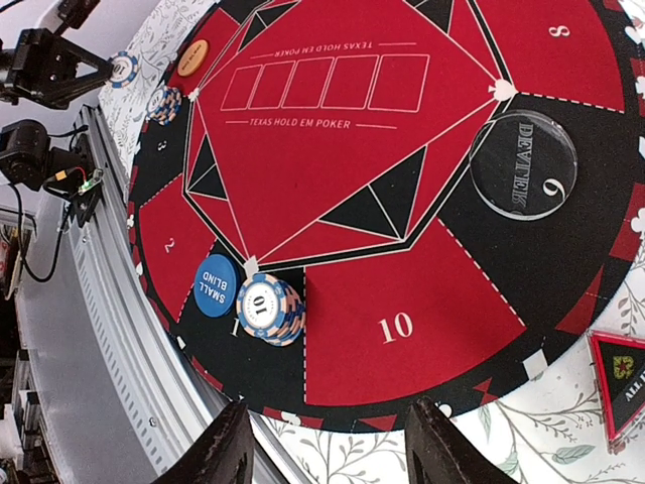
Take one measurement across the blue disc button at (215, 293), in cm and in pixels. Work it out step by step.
Real span ~ 4.8 cm
Endpoints: (215, 254), (215, 317)
Span in the image = 317 - 254 = 63 px
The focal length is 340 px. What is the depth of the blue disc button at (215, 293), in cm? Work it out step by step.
Distance = focal length * real span / span in the image = 340 * 4.8 / 63 = 25.9 cm
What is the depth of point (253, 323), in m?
0.205
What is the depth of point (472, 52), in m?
0.183
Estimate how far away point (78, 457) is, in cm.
36.7
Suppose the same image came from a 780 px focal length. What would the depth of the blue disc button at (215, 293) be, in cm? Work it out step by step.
Distance = focal length * real span / span in the image = 780 * 4.8 / 63 = 59.4 cm
